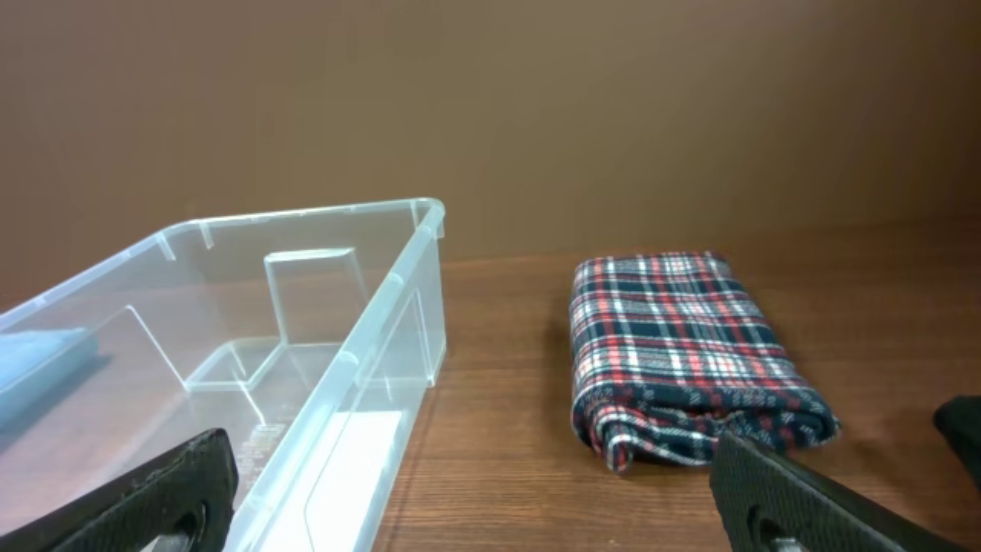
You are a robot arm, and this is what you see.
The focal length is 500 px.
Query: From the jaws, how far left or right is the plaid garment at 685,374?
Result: 127mm right
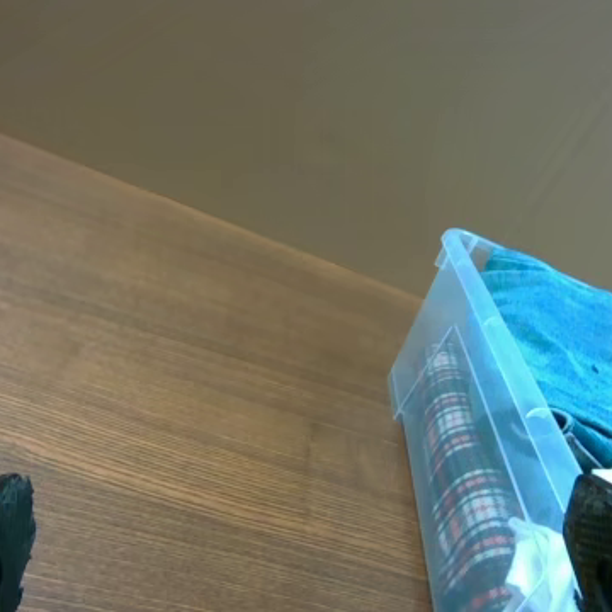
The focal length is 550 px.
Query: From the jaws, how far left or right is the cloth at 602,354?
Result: 223mm right
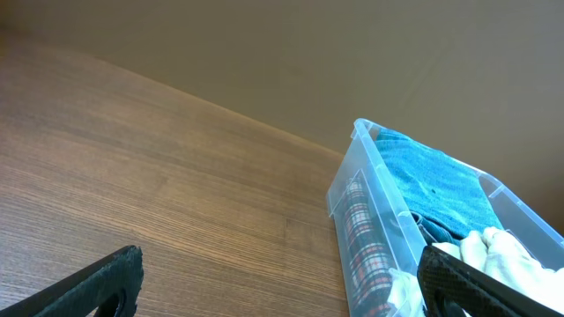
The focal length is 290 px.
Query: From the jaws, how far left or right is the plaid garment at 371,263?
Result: 92mm right
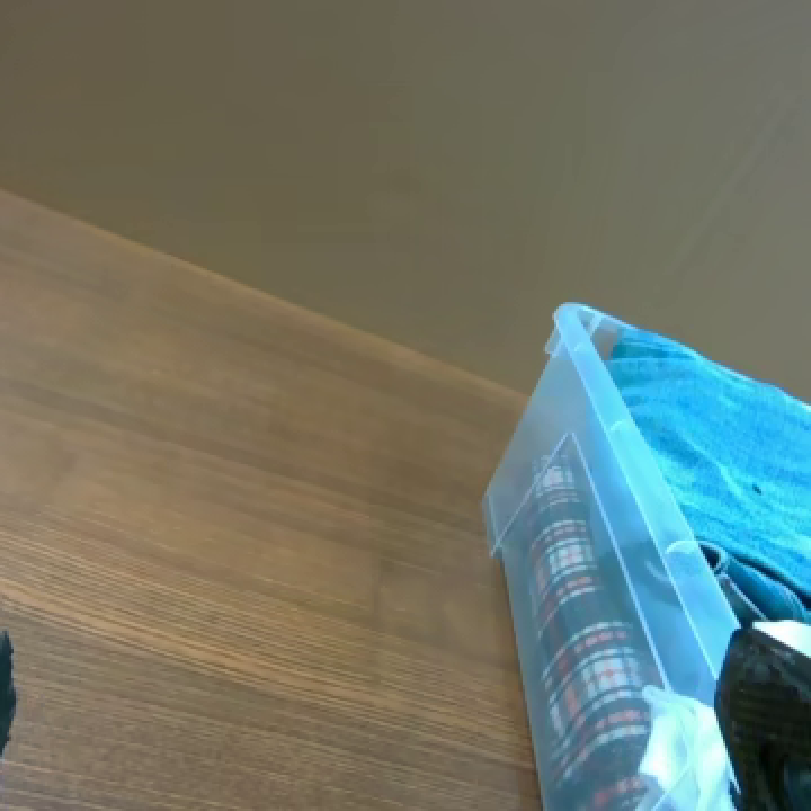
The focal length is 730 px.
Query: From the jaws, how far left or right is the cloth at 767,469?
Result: 222mm right
